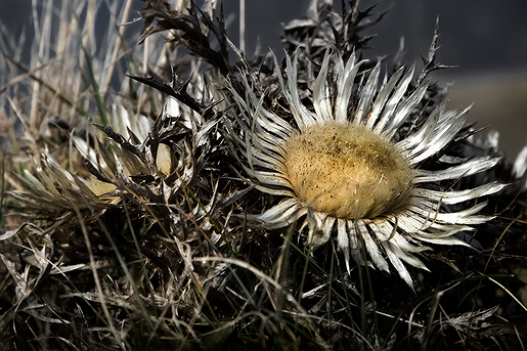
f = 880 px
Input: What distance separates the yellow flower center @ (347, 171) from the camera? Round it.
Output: approximately 29 cm
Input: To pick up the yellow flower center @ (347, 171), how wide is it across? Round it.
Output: approximately 4 cm
